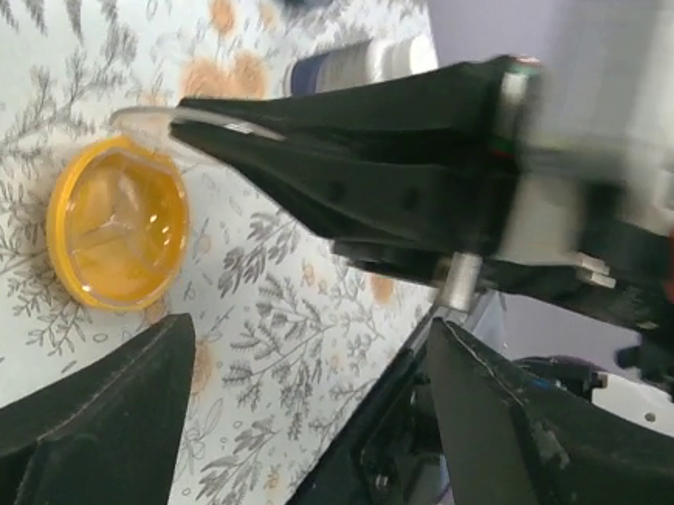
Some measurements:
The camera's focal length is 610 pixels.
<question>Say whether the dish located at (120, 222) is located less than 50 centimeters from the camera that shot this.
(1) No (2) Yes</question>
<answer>2</answer>
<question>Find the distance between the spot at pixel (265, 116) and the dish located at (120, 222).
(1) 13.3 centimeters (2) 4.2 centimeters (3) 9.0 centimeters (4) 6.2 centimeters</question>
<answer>3</answer>
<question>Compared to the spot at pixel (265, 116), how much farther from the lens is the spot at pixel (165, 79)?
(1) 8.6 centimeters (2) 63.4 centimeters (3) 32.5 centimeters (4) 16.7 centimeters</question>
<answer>1</answer>
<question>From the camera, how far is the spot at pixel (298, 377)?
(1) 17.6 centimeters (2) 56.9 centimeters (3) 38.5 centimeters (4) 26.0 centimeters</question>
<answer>3</answer>
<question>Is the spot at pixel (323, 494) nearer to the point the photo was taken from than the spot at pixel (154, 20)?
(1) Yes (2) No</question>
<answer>2</answer>
